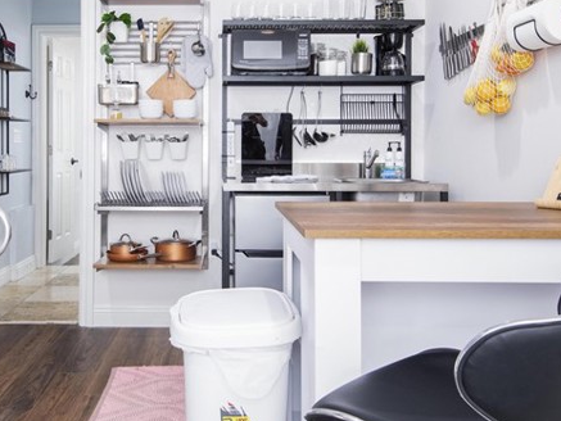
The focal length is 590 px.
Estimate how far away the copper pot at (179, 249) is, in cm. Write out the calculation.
Edges: (151, 242), (201, 242)
Real span ~ 30.1 cm
Span in the image = 201 - 151 = 50 px
Distance = focal length * real span / span in the image = 590 * 30.1 / 50 = 355.2 cm
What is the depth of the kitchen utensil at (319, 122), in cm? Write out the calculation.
Edges: (315, 92), (325, 143)
Real span ~ 33.2 cm
Span in the image = sqrt((325 - 315)**2 + (143 - 92)**2) = 52 px
Distance = focal length * real span / span in the image = 590 * 33.2 / 52 = 376.7 cm
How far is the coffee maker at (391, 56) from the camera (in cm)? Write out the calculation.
Edges: (391, 32), (391, 75)
Real span ~ 27.0 cm
Span in the image = 75 - 32 = 43 px
Distance = focal length * real span / span in the image = 590 * 27.0 / 43 = 370.5 cm
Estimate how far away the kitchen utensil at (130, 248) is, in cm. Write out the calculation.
Edges: (105, 253), (149, 253)
Real span ~ 26.7 cm
Span in the image = 149 - 105 = 44 px
Distance = focal length * real span / span in the image = 590 * 26.7 / 44 = 358.0 cm
